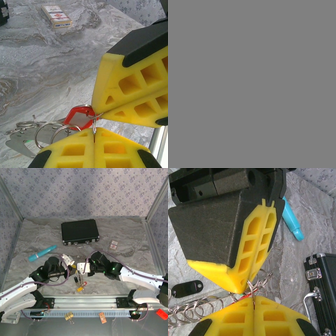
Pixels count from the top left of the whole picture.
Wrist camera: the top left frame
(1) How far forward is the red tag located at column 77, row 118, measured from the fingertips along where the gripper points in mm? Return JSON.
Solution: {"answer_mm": 13}
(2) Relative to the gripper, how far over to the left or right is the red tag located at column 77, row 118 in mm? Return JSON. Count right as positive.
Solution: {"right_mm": -12}
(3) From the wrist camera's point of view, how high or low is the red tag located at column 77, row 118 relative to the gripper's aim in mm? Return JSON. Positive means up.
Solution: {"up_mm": 4}
